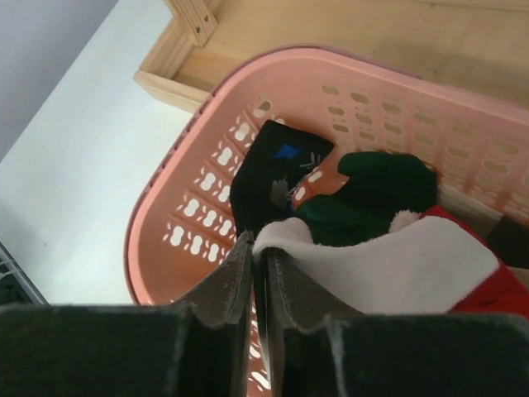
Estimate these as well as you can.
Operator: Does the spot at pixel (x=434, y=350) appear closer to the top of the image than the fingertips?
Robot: No
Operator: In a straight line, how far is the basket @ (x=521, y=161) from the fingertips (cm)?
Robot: 15.2 centimetres
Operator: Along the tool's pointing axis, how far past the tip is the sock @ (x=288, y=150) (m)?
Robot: 0.120 metres
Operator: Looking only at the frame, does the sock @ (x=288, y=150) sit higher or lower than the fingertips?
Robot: Higher
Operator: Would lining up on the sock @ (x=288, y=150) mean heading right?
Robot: Yes
